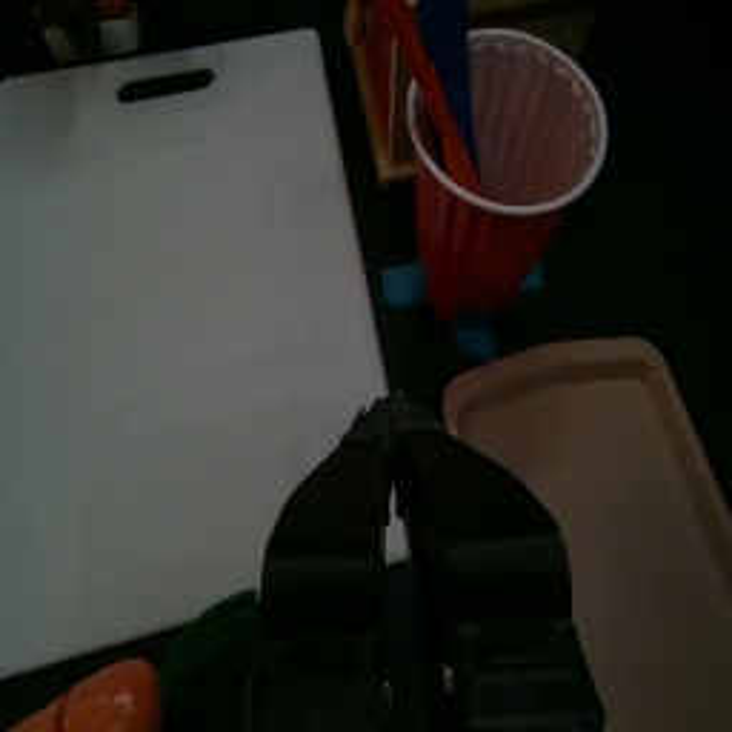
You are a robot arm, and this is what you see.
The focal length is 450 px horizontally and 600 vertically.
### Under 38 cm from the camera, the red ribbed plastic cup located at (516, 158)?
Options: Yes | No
Yes

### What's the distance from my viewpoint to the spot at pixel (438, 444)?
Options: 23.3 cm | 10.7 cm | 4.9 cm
10.7 cm

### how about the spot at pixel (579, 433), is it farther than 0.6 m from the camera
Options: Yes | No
No

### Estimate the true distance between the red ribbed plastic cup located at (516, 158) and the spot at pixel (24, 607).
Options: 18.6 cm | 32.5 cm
32.5 cm

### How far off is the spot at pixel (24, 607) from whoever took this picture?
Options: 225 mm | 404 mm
225 mm

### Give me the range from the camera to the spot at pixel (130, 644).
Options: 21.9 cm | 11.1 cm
21.9 cm

